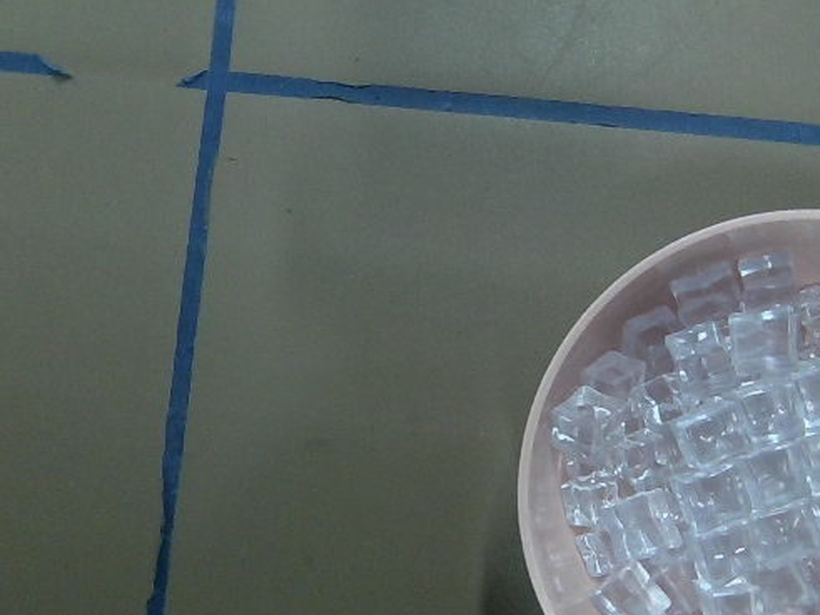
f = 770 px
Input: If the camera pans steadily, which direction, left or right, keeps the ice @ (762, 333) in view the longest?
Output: Right.
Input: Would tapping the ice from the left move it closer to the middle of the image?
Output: No.
